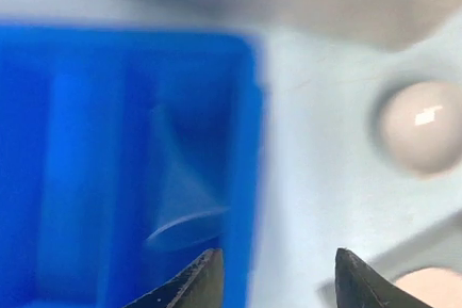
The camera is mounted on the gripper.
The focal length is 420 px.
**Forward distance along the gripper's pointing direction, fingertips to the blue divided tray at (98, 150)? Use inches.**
6.1

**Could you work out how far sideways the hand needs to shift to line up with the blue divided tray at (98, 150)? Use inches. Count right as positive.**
-5.5

